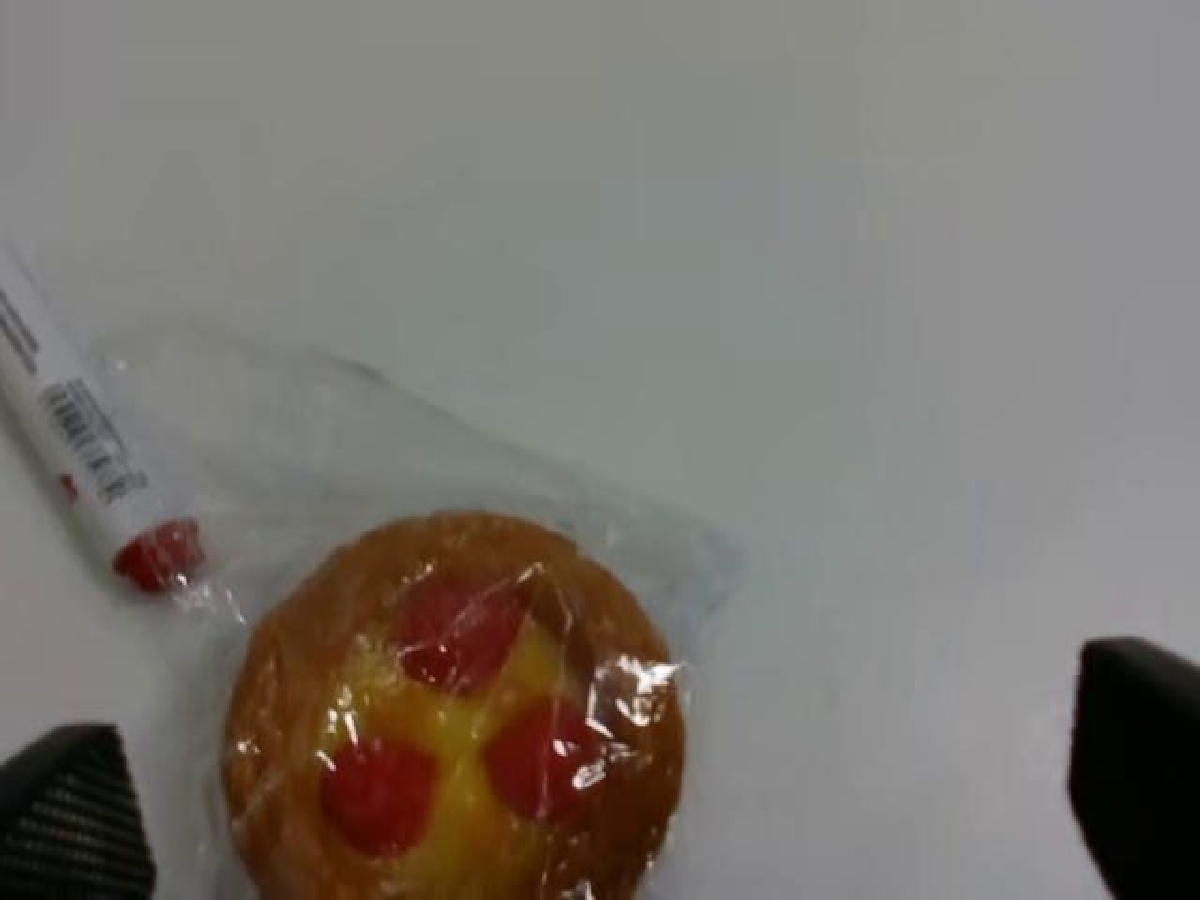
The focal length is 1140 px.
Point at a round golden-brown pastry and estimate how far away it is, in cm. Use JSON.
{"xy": [456, 722], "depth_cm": 17.5}
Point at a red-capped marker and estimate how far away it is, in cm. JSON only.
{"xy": [51, 392], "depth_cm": 20.5}
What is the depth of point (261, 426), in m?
0.214
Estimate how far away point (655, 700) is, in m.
0.184
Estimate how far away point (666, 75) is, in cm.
25.1
